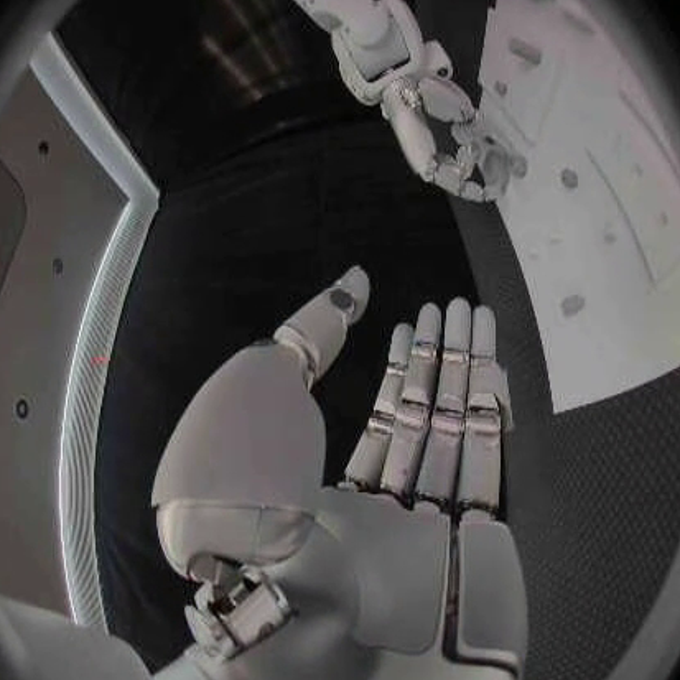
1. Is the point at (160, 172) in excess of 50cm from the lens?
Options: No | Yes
Yes
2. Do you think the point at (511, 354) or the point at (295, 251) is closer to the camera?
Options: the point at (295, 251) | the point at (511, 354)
the point at (511, 354)
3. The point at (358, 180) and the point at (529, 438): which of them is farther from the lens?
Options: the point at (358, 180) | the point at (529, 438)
the point at (358, 180)
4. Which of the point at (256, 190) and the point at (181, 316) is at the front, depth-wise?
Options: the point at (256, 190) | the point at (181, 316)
the point at (181, 316)
